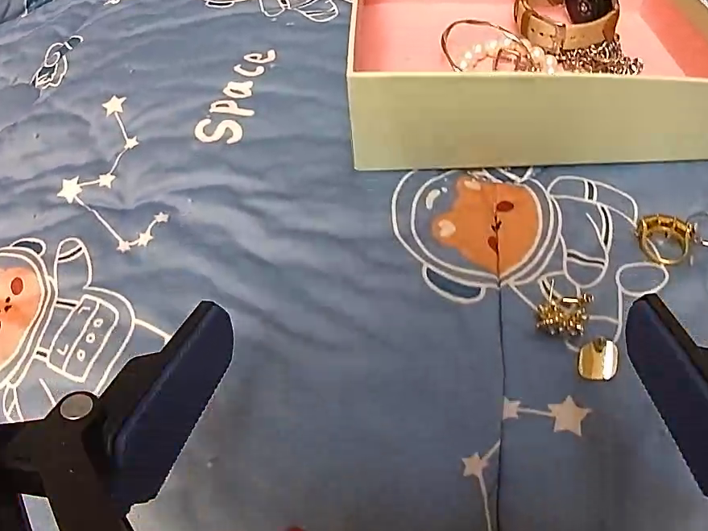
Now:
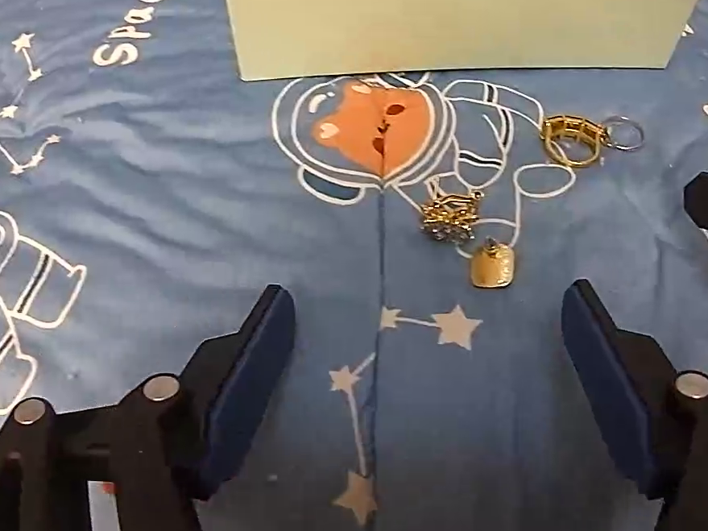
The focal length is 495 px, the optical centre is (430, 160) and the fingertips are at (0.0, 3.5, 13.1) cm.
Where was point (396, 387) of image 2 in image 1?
[518, 470]
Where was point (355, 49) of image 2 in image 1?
[466, 145]
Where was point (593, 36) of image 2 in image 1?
[682, 134]
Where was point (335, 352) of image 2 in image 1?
[464, 440]
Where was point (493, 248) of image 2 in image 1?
[599, 343]
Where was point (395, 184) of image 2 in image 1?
[511, 282]
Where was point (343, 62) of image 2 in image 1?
[453, 156]
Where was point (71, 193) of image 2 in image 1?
[190, 281]
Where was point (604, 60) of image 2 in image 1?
[689, 154]
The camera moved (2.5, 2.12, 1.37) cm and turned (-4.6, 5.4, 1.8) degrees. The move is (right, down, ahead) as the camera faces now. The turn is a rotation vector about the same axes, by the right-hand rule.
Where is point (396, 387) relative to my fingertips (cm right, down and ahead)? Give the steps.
In image 1: (518, 470)
Lens distortion: too large to triangulate
Depth: about 11.6 cm
Right of the camera: about -0.9 cm
Down from the camera: about 5.8 cm
From the fingertips = (right, down, depth) - fingertips = (-0.9, 5.8, 11.6) - (0.0, 3.5, 13.1) = (-0.9, 2.3, -1.5) cm
Would the fingertips close on that exact spot? no
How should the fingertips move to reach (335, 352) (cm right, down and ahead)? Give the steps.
In image 1: (464, 440)
Lens distortion: too large to triangulate
Depth: about 12.0 cm
Right of the camera: about -2.5 cm
Down from the camera: about 5.0 cm
From the fingertips = (right, down, depth) - fingertips = (-2.5, 5.0, 12.0) - (0.0, 3.5, 13.1) = (-2.5, 1.5, -1.1) cm
Would the fingertips close on that exact spot? maybe
